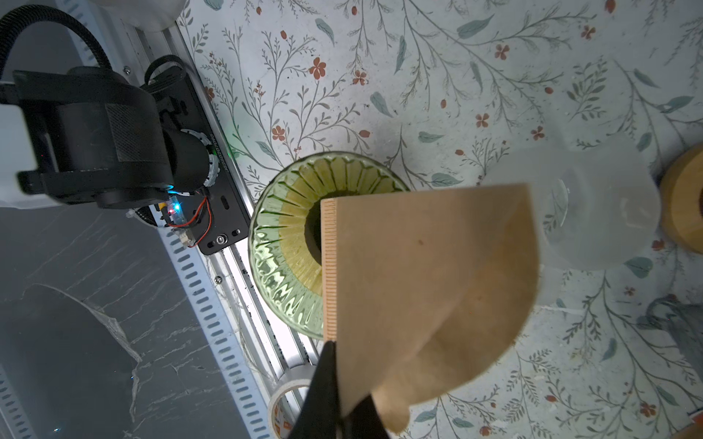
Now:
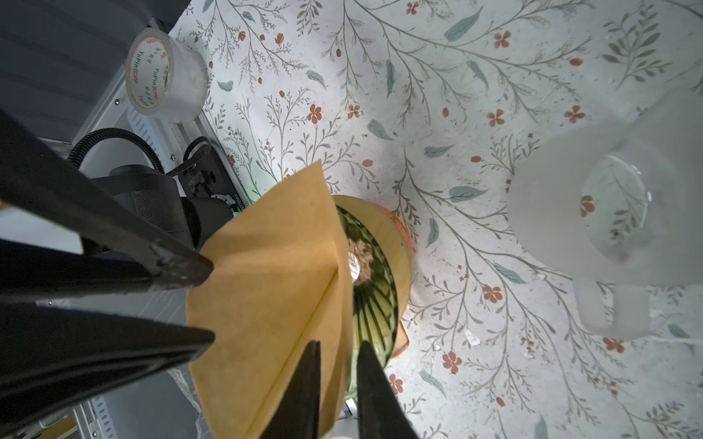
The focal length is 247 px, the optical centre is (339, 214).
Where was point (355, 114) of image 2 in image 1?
[360, 81]
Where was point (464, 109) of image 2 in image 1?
[459, 105]
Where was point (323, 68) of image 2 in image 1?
[334, 22]
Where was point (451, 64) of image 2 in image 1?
[457, 59]
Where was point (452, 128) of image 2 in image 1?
[446, 120]
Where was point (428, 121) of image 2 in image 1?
[427, 107]
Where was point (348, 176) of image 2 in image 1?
[343, 142]
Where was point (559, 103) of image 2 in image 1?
[529, 121]
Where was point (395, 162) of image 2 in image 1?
[391, 139]
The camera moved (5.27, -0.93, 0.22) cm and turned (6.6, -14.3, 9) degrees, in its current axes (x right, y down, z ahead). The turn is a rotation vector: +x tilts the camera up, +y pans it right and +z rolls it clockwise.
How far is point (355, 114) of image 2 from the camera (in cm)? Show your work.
In image 1: (360, 81)
Lens distortion: small, but non-square pixels can throw off triangulation
Depth by eye ≈ 26.3 cm
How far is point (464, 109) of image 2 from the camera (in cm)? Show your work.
In image 1: (459, 105)
Lens distortion: small
Corrected for the turn = (459, 105) rotated by (-6.6, 14.3, -9) degrees = (518, 99)
Shift in x = 518 − 464 = 54 px
Pixels from centre = 518 − 339 = 179 px
Depth = (focal length × move right − pixels from centre × move ahead) ÷ shift = (247 × 5.27 − 179 × 0.22) ÷ 54 = (1301.69 − 39.38) ÷ 54 = 1262.31 ÷ 54 = 23.4 cm
